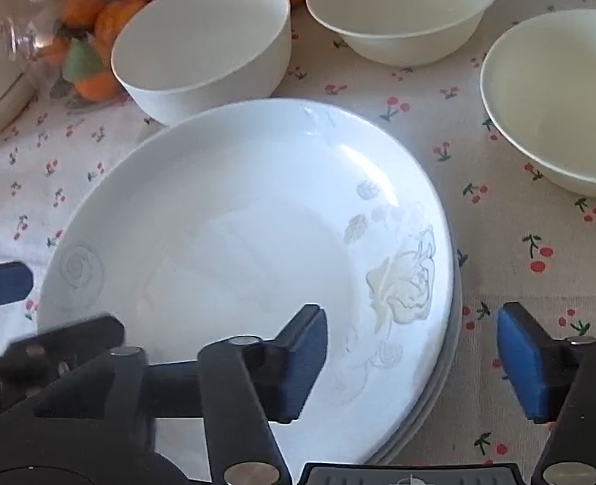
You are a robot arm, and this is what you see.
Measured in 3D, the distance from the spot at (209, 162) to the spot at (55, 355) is 0.116 metres.
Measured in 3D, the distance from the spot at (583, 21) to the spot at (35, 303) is 0.331 metres.
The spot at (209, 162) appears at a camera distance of 0.251 metres.
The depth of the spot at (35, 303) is 0.285 metres.
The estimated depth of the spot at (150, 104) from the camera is 0.283 metres.
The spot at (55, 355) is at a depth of 0.175 metres.
